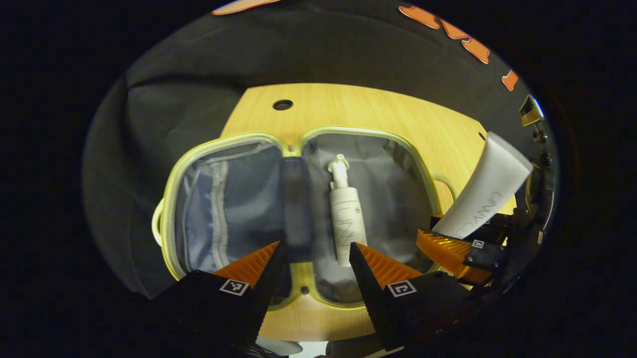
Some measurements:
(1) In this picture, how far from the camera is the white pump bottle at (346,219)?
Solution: 21.3 cm.
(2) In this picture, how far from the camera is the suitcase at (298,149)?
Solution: 22.5 cm.
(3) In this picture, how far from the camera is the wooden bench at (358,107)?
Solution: 38.9 cm.
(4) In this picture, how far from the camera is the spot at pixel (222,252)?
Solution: 18.0 cm.
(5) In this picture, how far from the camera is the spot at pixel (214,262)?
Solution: 16.9 cm.
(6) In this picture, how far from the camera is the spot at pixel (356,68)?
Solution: 35.1 cm.
